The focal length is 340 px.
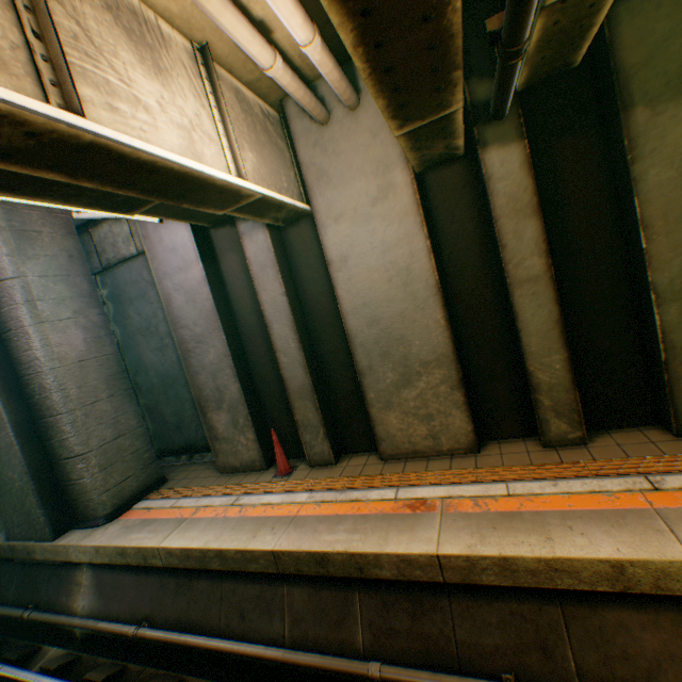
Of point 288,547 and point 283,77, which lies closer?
point 283,77

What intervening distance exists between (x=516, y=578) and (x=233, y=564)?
3387 millimetres

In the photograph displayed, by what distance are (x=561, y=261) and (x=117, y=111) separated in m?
5.04

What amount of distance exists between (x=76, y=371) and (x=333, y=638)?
5.94m

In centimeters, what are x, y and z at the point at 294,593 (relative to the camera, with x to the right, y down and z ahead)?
(-57, 309, 418)

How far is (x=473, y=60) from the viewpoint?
4098 mm

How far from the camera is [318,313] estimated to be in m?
5.85

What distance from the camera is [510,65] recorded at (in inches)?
118

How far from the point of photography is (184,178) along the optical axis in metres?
3.08

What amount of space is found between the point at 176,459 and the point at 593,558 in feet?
26.9

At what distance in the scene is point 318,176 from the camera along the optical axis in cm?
503

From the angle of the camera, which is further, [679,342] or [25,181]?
[679,342]

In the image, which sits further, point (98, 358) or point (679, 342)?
point (98, 358)

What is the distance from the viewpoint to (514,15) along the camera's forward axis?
2404mm

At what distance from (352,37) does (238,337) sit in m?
5.21

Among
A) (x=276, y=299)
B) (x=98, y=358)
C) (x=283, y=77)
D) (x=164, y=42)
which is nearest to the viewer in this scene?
(x=164, y=42)

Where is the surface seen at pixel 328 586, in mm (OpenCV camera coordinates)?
(-145, 2907, 4035)

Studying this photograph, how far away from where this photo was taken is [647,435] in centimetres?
436

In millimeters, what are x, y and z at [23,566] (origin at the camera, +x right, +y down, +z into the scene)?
(-6003, 4268, 6457)

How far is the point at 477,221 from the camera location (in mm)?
4754

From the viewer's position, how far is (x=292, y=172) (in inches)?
209

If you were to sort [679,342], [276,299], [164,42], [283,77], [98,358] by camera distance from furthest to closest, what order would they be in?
[98,358] → [276,299] → [679,342] → [283,77] → [164,42]

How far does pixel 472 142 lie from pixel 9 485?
949cm
